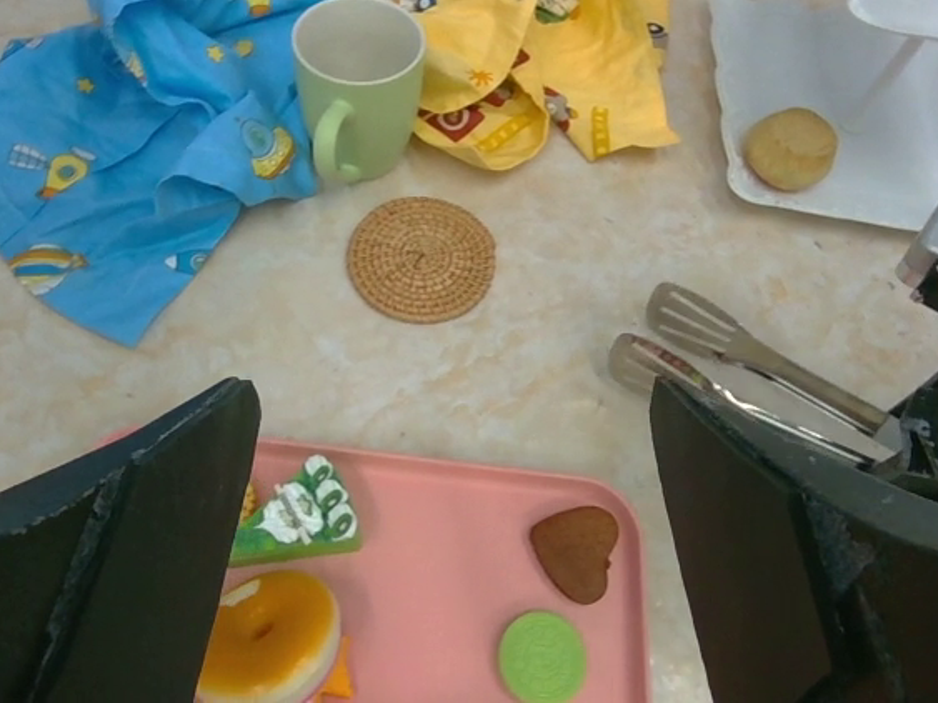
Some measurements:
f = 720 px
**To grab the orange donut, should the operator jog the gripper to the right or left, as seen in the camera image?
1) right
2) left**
2

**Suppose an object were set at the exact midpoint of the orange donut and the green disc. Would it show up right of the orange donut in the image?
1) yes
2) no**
1

